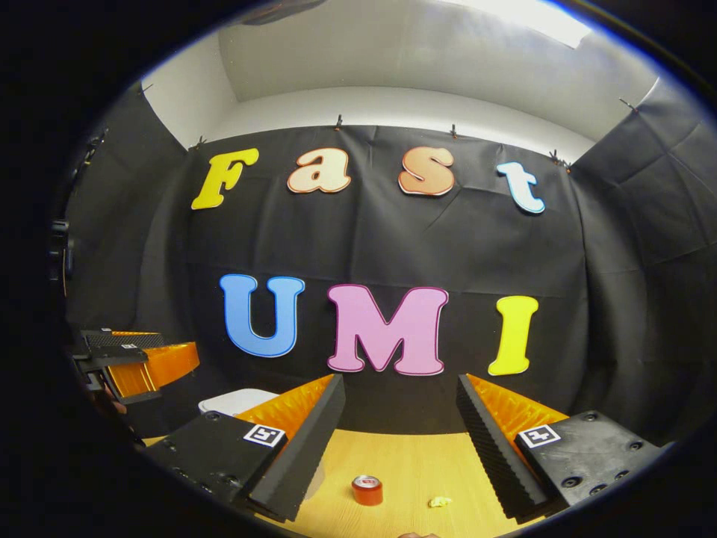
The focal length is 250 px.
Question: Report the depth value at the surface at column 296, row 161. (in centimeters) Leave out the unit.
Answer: 84.7

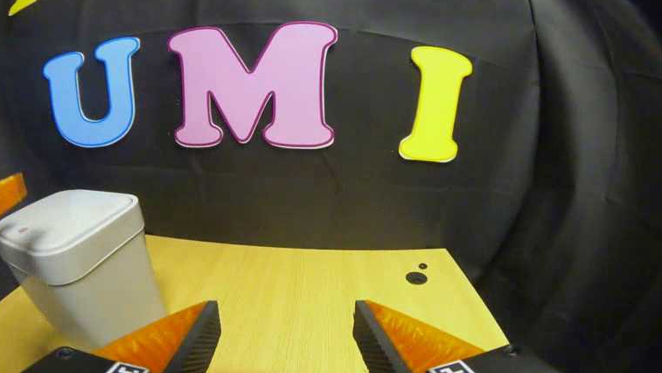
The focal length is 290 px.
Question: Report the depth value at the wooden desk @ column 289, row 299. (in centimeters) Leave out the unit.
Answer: 55.9

